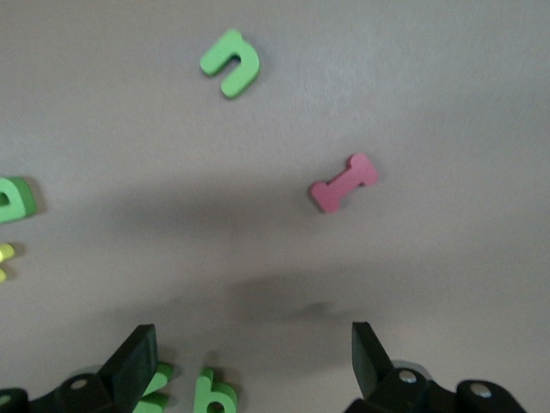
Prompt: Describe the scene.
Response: Several colorful foam-like letter shapes are scattered on a plain grey surface. Most are green, with one pink piece and part of a yellow one at the edge. Two black gripper fingers reach in from the bottom of the view.

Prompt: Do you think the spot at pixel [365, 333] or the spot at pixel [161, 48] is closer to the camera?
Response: Should be the spot at pixel [365, 333].

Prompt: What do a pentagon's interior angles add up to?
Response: The interior angles of a simple pentagon add up to 540 degrees.

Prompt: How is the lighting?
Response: The lighting is dim and soft, with blurry shadows across the surface.

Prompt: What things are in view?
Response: There are green letter-shaped pieces, a pink piece shaped like a capital I, part of a yellow piece, a grey surface and two black gripper fingers.

